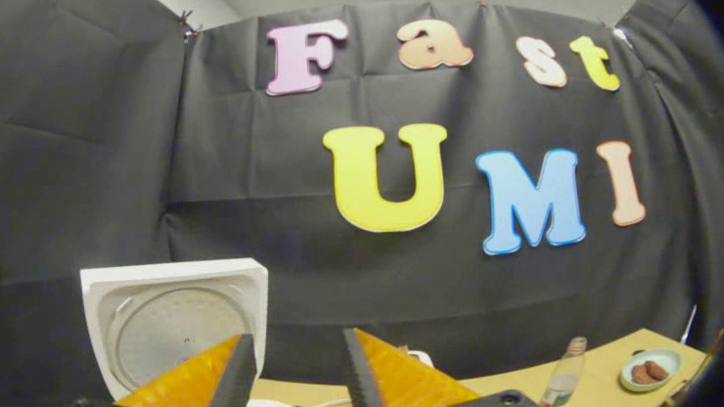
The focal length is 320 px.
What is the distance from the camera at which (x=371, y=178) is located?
30.47 inches

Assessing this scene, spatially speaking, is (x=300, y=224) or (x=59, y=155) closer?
(x=59, y=155)

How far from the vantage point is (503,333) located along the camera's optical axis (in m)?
0.711

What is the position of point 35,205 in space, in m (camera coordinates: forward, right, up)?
(0.357, -0.624, -0.012)

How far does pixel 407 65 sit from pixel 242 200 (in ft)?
2.112

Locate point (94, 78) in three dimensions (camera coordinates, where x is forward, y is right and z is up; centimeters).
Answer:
(50.7, -64.9, 36.6)

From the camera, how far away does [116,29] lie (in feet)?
1.818

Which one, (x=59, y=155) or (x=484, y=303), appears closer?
(x=59, y=155)

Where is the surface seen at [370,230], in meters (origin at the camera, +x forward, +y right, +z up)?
(0.759, 0.021, -0.074)

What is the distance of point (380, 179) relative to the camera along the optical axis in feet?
2.558

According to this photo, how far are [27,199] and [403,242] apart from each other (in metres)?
0.849

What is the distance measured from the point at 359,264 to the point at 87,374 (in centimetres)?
73.2

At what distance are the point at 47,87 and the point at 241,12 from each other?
273.1 centimetres

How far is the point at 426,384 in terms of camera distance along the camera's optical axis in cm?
9.6

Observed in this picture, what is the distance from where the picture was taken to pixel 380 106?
80.8 centimetres

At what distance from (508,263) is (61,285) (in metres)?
1.045

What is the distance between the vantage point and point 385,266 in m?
0.749

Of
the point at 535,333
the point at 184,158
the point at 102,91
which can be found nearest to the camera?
the point at 102,91

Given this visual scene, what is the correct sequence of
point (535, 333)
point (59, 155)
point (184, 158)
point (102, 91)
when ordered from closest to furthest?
point (59, 155)
point (102, 91)
point (535, 333)
point (184, 158)

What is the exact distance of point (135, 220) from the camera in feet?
2.153

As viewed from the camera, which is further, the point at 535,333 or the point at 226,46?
the point at 226,46

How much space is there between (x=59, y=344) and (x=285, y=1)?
10.056ft

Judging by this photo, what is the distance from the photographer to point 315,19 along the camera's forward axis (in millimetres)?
887
